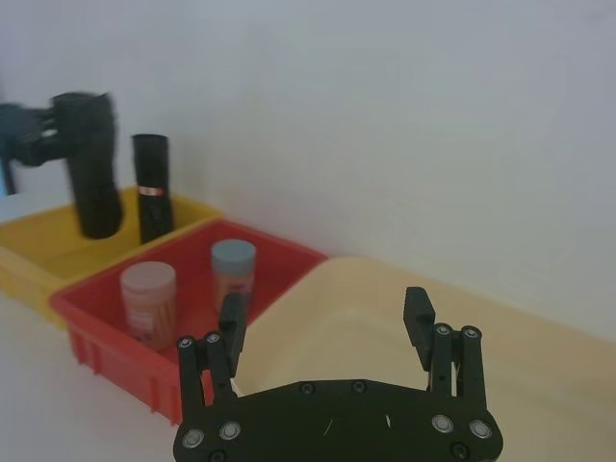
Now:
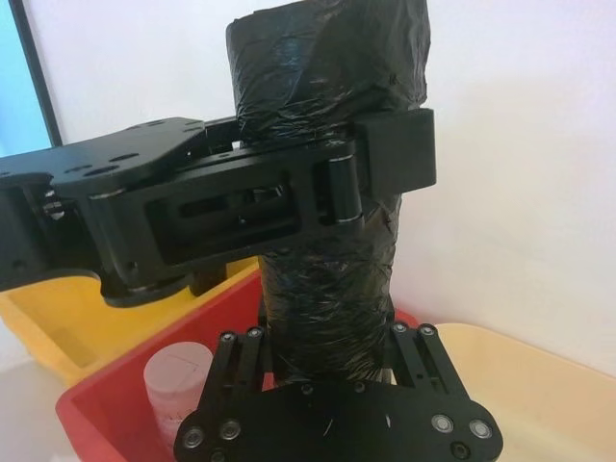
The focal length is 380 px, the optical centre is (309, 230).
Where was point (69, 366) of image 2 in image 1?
[52, 279]
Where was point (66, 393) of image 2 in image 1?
[56, 293]
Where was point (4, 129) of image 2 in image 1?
out of view
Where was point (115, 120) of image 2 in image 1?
hidden
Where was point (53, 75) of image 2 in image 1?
out of view
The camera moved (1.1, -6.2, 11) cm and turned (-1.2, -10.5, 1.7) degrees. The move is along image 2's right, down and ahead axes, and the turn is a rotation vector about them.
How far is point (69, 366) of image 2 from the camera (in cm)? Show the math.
Same point in image 1: (52, 279)
Lens distortion: small
With the camera's turn undone = (52, 279) rotated by (1.2, 10.5, -1.7) degrees = (145, 272)
Disparity in y = 272 − 366 = -94 px
Pixels from centre = 272 − 230 = 42 px
Depth = (focal length × move down − pixels from centre × move ahead) / disparity = (380 × (-6.2) − 42 × 11) / (-94) = (-2356 − 462) / (-94) = -2818 / (-94) = 30.0 cm
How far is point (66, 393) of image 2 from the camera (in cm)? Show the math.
Same point in image 1: (56, 293)
Lens distortion: small
With the camera's turn undone = (56, 293) rotated by (1.2, 10.5, -1.7) degrees = (149, 285)
Disparity in y = 285 − 393 = -108 px
Pixels from centre = 285 − 230 = 55 px
Depth = (focal length × move down − pixels from centre × move ahead) / disparity = (380 × (-6.2) − 55 × 11) / (-108) = (-2356 − 605) / (-108) = -2961 / (-108) = 27.4 cm
